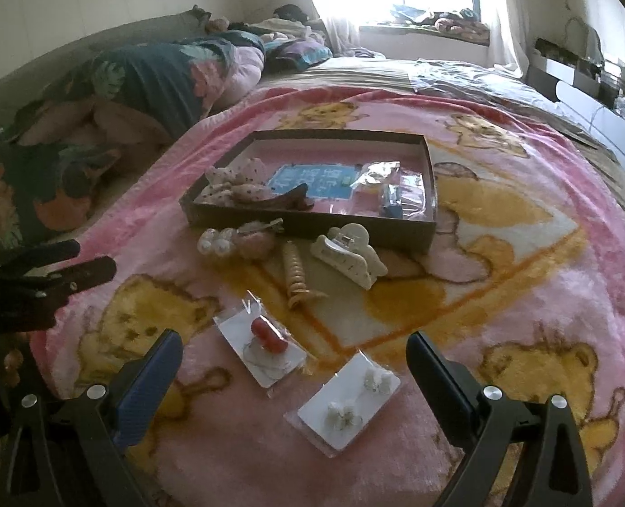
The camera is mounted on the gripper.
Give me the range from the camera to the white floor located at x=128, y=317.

I can't answer that: there isn't a white floor in the photo.

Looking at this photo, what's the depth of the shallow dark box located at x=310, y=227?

The camera is 28.3 cm from the shallow dark box located at x=310, y=227.

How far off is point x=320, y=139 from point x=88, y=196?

49.5 cm

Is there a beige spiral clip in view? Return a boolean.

true

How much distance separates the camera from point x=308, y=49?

It's 118.4 cm away.

